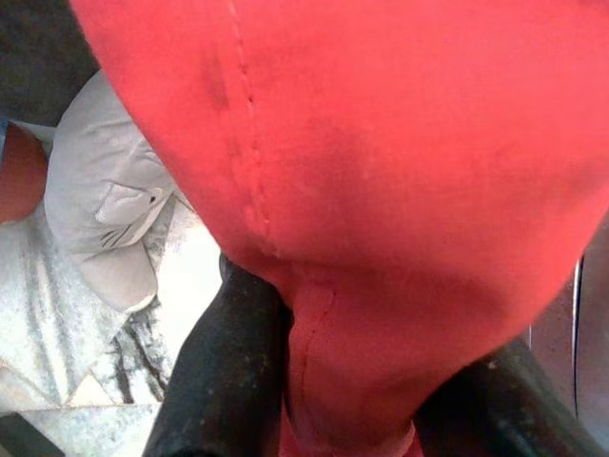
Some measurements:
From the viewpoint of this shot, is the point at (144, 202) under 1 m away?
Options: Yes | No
Yes

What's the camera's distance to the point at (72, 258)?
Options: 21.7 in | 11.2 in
21.7 in

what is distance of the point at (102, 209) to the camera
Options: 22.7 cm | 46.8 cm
46.8 cm

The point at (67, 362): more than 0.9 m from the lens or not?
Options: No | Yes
No

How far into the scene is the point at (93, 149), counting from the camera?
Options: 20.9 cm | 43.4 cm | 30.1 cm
43.4 cm

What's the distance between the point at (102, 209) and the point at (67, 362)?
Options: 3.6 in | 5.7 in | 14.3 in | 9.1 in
14.3 in

